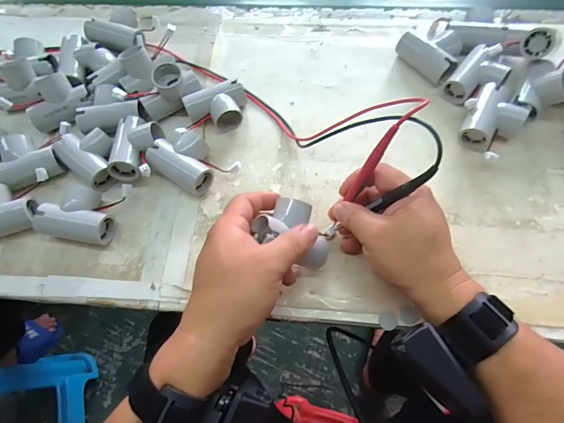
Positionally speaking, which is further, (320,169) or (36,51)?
(36,51)

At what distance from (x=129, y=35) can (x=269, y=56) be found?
0.191m

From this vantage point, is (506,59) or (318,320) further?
(506,59)

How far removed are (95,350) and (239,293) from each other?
3.357ft

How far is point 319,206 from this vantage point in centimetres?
39.2

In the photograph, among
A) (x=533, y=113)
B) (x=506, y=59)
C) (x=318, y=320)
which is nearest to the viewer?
(x=318, y=320)

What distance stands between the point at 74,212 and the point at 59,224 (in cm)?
1.9

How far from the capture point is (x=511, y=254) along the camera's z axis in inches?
13.97

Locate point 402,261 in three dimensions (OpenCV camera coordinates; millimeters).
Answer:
(96, 40, 283)

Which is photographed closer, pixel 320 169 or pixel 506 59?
pixel 320 169

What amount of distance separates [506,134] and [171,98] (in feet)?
1.288

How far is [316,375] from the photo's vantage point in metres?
0.989

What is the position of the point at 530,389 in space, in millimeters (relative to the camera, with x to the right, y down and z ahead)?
(169, 121, 240)

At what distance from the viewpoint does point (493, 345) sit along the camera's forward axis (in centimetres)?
25.7

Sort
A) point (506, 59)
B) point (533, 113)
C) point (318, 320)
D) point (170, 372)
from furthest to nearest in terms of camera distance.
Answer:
point (506, 59) > point (533, 113) > point (318, 320) > point (170, 372)

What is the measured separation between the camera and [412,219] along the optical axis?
0.285 m

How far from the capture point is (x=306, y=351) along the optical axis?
101.6cm

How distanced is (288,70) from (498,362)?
0.398 meters

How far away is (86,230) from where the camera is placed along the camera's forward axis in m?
0.362

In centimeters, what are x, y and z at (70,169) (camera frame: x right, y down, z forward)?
(-24.5, -4.9, 41.0)

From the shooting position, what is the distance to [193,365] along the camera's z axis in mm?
244

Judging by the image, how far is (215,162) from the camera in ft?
1.380

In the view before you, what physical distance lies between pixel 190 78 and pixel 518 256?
0.410 metres
